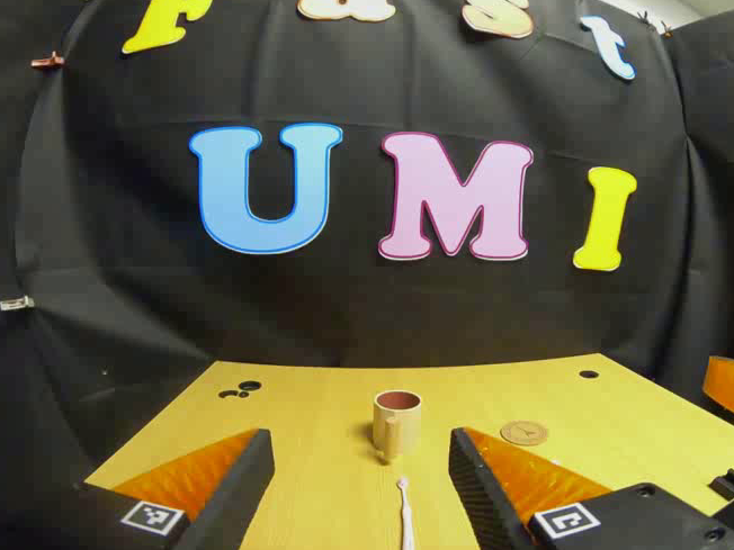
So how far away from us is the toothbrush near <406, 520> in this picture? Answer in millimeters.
Approximately 349 mm.
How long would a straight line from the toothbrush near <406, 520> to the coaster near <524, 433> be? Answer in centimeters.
Approximately 30.5 cm.
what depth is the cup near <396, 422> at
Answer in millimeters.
Approximately 481 mm.
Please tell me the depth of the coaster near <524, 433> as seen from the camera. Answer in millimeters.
Approximately 545 mm.
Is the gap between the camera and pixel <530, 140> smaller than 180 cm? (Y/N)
Y.
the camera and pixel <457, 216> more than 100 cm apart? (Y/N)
N.
